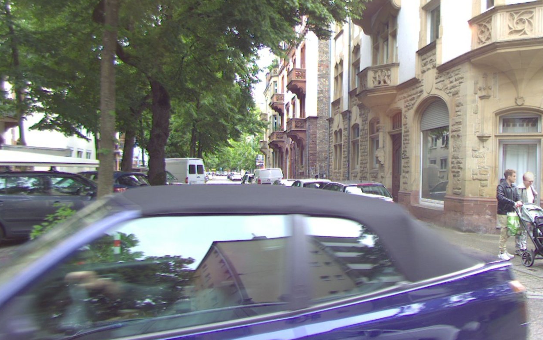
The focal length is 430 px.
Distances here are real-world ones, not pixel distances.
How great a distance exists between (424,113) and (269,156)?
132 feet

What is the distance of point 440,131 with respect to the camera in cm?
1454

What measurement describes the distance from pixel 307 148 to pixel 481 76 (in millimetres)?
20654

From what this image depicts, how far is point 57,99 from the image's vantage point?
469 inches

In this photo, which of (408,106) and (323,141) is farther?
(323,141)

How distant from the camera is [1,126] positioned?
98.6ft

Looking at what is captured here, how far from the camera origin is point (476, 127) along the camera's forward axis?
10682 millimetres

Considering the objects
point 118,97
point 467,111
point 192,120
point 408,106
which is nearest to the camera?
point 467,111

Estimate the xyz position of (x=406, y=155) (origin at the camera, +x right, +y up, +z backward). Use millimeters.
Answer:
(4706, 488, -14374)

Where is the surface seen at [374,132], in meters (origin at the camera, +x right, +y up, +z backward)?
(4.35, 1.53, -17.61)

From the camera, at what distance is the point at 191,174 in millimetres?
30810

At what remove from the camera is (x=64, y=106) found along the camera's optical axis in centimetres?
1162

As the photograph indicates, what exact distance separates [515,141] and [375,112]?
277 inches

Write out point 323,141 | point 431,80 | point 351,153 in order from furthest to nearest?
point 323,141, point 351,153, point 431,80

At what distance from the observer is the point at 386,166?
16.4 metres

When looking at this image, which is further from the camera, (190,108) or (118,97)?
(190,108)

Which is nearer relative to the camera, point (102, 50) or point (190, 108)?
point (102, 50)

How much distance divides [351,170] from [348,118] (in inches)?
102

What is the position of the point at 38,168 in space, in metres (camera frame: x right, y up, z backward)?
(-4.75, 0.03, -9.51)

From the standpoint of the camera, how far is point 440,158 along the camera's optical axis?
571 inches

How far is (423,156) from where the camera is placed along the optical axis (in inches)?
558

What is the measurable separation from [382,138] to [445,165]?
16.3 feet

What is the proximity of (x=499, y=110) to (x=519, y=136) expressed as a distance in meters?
0.88
